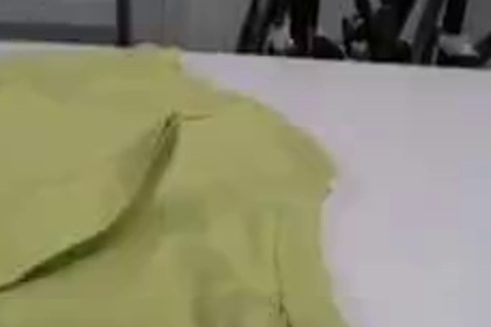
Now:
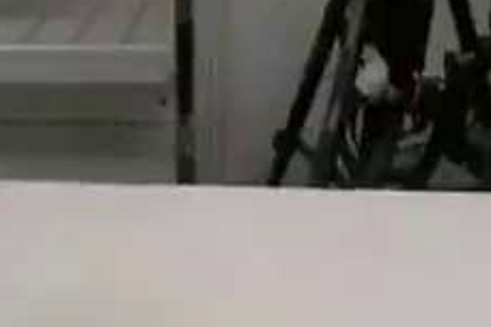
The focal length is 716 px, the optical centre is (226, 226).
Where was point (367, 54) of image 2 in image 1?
[282, 17]
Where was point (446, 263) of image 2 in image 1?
[225, 83]
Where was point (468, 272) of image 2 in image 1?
[234, 86]
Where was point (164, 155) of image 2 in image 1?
hidden
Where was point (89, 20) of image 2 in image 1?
out of view
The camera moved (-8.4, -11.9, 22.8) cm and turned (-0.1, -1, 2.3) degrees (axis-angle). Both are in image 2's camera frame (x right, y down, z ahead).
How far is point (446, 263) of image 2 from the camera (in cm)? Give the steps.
In image 1: (225, 83)
Lens distortion: small
With the camera's turn undone = (225, 83) rotated by (0.1, 1, -2.3) degrees = (232, 82)
Shift in x = 232 - 446 = -214 px
Pixels from centre = 232 - 226 = 6 px
Depth = (focal length * move right - pixels from centre * move ahead) / shift = (716 * (-8.4) - 6 * 22.8) / (-214) = (-6014.4 - 136.8) / (-214) = -6151.2 / (-214) = 28.7 cm
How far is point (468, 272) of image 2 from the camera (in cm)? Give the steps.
In image 1: (234, 86)
Lens distortion: small
With the camera's turn undone = (234, 86) rotated by (0.1, 1, -2.3) degrees = (241, 84)
Shift in x = 241 - 468 = -227 px
Pixels from centre = 241 - 226 = 15 px
Depth = (focal length * move right - pixels from centre * move ahead) / shift = (716 * (-8.4) - 15 * 22.8) / (-227) = (-6014.4 - 342) / (-227) = -6356.4 / (-227) = 28.0 cm
